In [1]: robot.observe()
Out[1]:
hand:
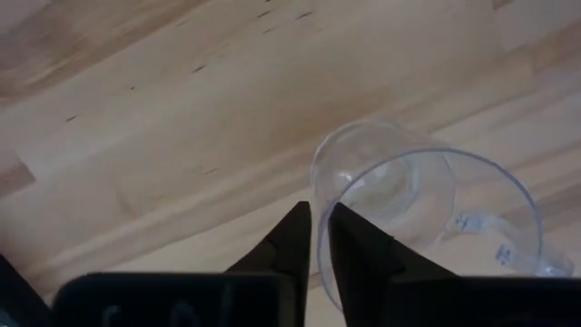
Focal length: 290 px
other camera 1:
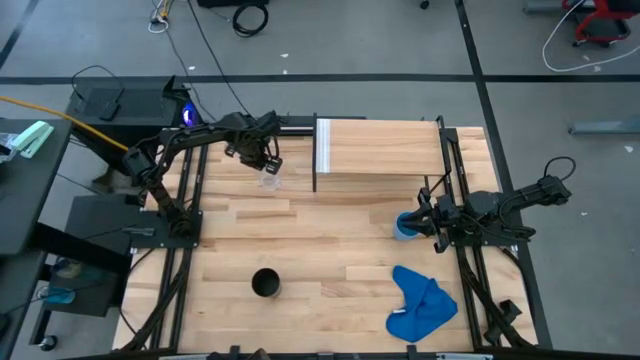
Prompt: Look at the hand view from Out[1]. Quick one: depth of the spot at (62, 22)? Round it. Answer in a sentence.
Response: The depth is 0.14 meters.

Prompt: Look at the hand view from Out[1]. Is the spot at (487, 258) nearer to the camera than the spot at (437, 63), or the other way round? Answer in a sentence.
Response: The spot at (437, 63) is closest.

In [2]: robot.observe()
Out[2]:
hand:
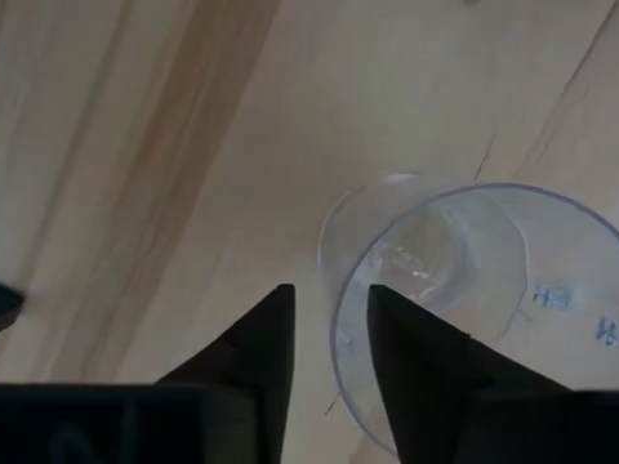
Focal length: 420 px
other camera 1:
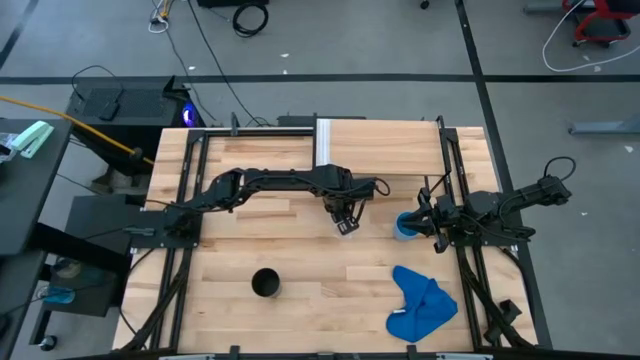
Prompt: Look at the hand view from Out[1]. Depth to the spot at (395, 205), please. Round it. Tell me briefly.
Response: 0.17 meters.

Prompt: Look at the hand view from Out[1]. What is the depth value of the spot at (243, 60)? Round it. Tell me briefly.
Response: Roughly 0.15 meters from the viewpoint.

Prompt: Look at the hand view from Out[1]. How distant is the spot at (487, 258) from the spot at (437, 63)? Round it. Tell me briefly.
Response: 0.12 meters or so.

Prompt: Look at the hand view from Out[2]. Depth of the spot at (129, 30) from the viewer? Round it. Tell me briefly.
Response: 0.15 meters, roughly.

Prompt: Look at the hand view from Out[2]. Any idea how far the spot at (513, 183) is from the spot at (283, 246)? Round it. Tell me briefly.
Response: Estimated: 0.10 meters.

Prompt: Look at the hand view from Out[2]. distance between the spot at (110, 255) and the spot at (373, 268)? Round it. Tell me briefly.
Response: Around 0.11 meters, point to point.

